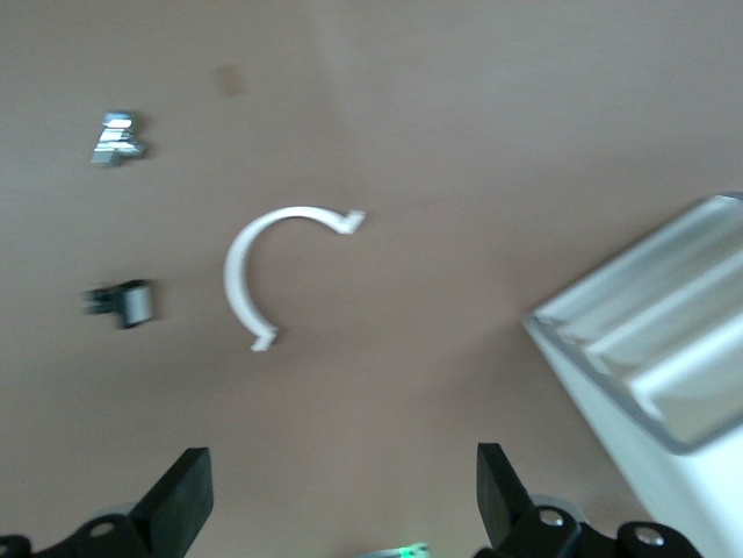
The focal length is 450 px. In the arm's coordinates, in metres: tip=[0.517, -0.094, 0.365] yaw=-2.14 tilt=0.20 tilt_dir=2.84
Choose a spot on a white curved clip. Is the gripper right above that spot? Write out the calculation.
White curved clip: at (344, 226)
Going straight down, the gripper lands at: (347, 248)
Offset right in the picture ≈ -0.003 m
Offset up in the picture ≈ 0.029 m
Picture right, in the arm's axes = (cos(yaw), sin(yaw)) = (cos(-2.14), sin(-2.14)) = (-0.539, -0.842)
Picture up, in the arm's axes = (-sin(yaw), cos(yaw)) = (0.842, -0.539)
Move = offset right · picture right + offset up · picture up = -0.003 · (-0.539, -0.842) + 0.029 · (0.842, -0.539) = (0.026, -0.013) m
New position = tip + move = (0.517, -0.094) + (0.026, -0.013) = (0.543, -0.107) m
Length of the move = √(0.026² + (-0.013)²) = 0.029 m
Lined up (within 0.02 m)? 0.029 ≥ 0.02, so no
